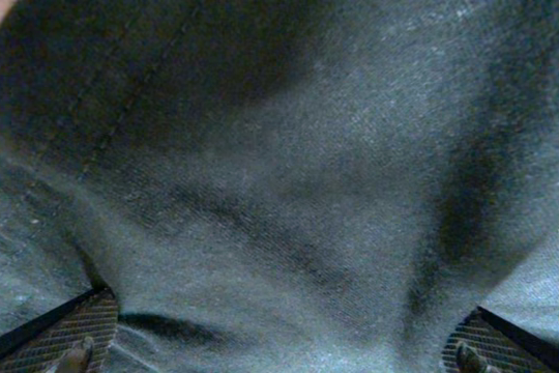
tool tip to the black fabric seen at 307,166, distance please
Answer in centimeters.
4.8

